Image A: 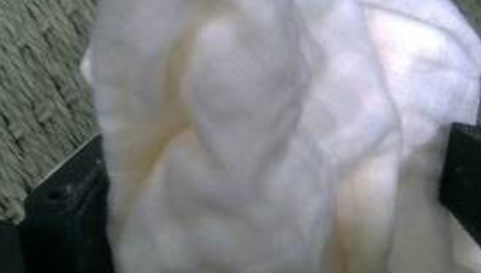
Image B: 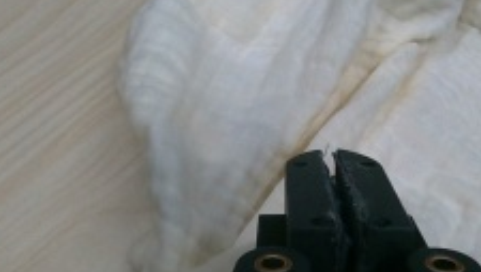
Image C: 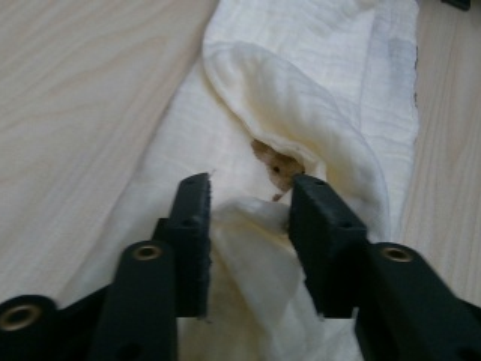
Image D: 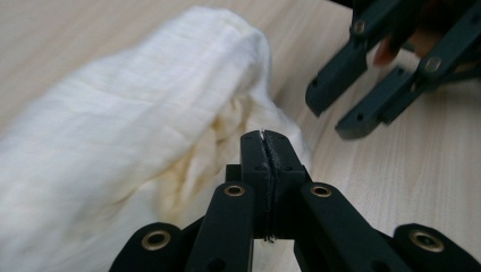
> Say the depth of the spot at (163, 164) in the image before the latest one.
The depth is 13 centimetres.
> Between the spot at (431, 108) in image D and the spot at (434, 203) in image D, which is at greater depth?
The spot at (431, 108) in image D is more distant.
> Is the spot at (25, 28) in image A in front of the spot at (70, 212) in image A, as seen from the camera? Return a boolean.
False
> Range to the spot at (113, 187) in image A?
Around 8 centimetres.
